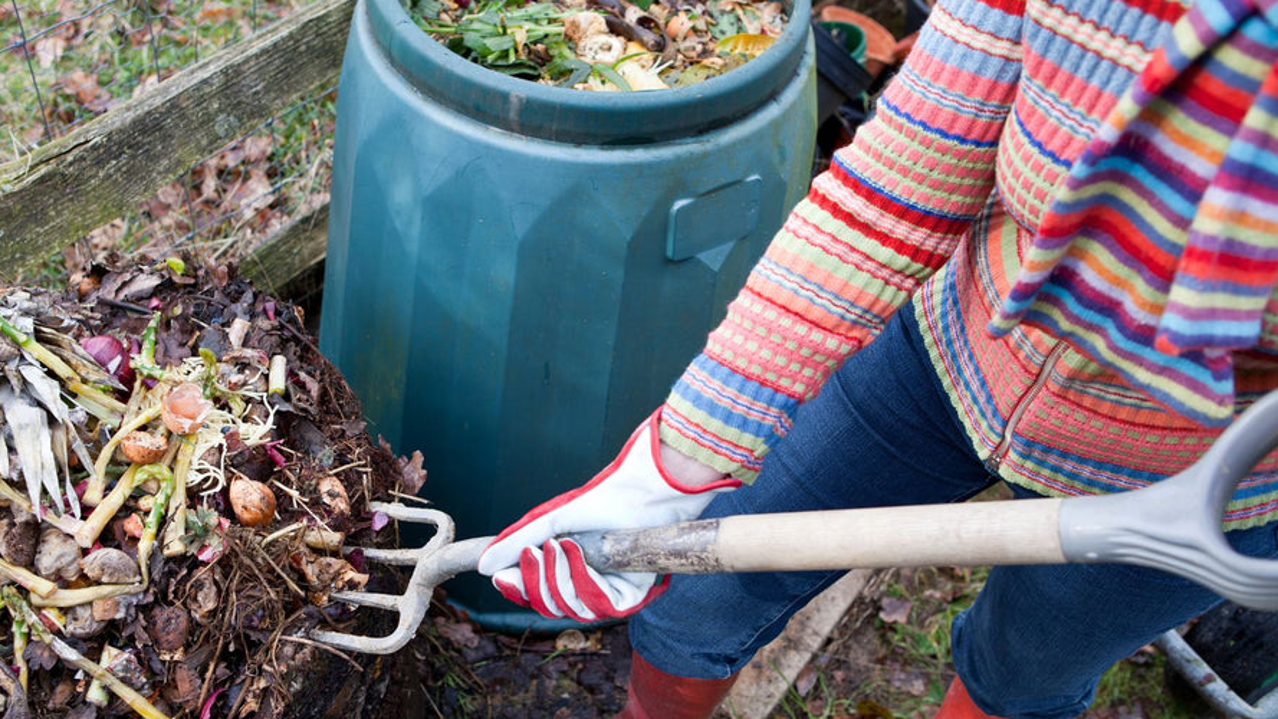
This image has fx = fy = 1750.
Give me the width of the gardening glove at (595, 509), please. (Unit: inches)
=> Just about 4.4 in.
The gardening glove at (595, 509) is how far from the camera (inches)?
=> Looks like 56.6 in.
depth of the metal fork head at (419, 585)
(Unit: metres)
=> That's 1.613 m.
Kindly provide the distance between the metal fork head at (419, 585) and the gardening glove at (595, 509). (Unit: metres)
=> About 0.250 m apart.
